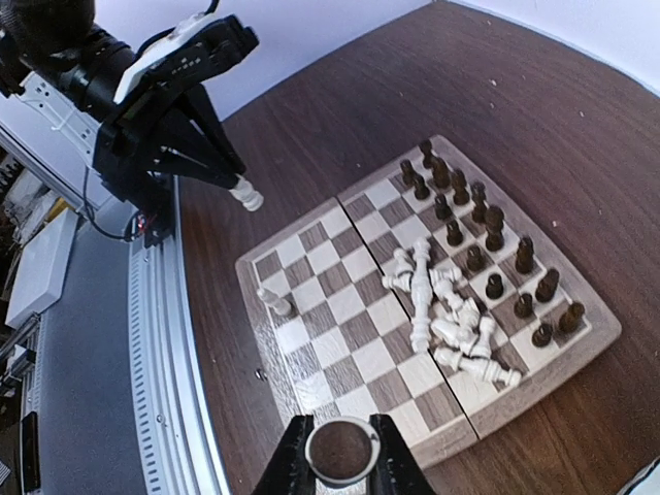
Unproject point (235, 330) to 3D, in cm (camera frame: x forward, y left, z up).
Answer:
(38.4, 11.4, -9.9)

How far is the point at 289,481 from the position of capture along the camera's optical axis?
0.202ft

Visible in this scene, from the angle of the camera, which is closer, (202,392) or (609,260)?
(609,260)

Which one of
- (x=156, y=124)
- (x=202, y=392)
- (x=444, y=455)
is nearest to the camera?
(x=156, y=124)

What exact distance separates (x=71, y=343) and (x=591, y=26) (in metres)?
1.05

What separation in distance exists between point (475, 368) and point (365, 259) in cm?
14.9

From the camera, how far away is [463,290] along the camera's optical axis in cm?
27.9

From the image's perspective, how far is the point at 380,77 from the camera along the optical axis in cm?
53.9

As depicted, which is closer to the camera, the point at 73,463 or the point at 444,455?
the point at 444,455

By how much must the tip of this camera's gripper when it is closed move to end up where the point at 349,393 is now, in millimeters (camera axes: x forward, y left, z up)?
(180, -10, -68)

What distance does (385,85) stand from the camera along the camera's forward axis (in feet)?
1.72

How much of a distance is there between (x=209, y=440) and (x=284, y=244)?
0.23m

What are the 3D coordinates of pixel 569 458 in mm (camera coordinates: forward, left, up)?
(192, -181, -165)

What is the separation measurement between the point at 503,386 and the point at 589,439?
9.2 cm

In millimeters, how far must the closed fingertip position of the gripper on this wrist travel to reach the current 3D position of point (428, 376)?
184

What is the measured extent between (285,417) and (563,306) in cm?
25.3

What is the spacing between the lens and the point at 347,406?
0.27 m

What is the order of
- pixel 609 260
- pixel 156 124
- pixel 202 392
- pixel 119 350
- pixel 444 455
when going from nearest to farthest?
pixel 156 124, pixel 444 455, pixel 609 260, pixel 202 392, pixel 119 350

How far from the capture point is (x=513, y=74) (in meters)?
0.43

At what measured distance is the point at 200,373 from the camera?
1.218ft

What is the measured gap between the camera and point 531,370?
223mm

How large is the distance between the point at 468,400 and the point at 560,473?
0.337ft

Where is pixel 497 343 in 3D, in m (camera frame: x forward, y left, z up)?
(0.245, -0.126, -0.077)

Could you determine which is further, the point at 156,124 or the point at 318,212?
the point at 318,212

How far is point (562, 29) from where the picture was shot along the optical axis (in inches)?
16.88

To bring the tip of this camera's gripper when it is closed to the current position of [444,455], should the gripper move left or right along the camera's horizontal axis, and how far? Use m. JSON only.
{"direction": "right", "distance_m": 0.079}

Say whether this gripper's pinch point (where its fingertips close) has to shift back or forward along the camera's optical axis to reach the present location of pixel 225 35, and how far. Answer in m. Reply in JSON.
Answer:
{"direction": "forward", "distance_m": 0.054}
